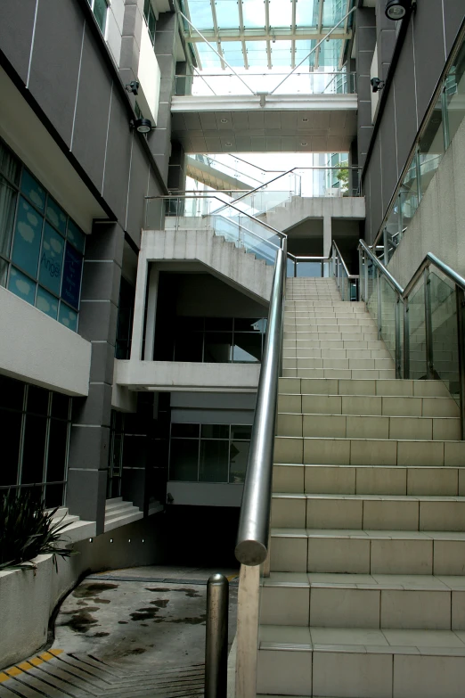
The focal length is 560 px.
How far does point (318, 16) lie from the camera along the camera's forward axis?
21.7 m

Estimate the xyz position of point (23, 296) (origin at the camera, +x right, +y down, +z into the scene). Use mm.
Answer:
(-3440, -866, 9219)

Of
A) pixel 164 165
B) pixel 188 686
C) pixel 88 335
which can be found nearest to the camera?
pixel 188 686

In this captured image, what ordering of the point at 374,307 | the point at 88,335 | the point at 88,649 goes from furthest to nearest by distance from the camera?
1. the point at 88,335
2. the point at 374,307
3. the point at 88,649

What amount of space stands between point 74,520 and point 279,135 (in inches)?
703

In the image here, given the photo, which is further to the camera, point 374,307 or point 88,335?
point 88,335

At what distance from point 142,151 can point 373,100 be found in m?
10.1

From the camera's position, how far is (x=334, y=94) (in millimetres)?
21000

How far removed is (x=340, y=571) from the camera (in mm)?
3238

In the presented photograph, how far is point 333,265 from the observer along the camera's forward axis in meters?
16.7

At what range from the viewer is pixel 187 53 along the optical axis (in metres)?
23.2

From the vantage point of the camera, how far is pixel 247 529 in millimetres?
1797

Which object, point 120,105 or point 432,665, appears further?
point 120,105

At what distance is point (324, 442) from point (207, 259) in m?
9.98

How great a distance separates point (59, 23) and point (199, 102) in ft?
42.1

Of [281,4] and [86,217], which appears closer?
[86,217]

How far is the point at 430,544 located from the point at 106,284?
953 cm

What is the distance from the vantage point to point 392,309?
777 cm

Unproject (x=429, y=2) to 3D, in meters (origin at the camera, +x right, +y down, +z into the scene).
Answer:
(3.79, -6.66, 10.77)

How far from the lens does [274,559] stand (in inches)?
127

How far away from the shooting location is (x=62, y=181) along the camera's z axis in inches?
403

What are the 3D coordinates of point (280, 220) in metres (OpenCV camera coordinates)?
(1.72, -4.63, 20.19)

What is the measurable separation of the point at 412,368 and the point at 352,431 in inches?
83.9
